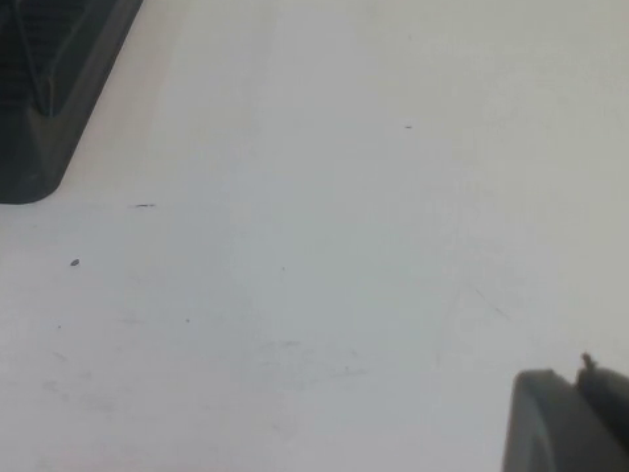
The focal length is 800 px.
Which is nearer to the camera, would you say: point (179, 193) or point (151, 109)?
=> point (179, 193)
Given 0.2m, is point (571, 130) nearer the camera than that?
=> no
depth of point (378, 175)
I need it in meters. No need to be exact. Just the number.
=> 0.39
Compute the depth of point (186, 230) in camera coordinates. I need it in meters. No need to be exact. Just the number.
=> 0.35
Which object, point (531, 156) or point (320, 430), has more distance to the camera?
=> point (531, 156)
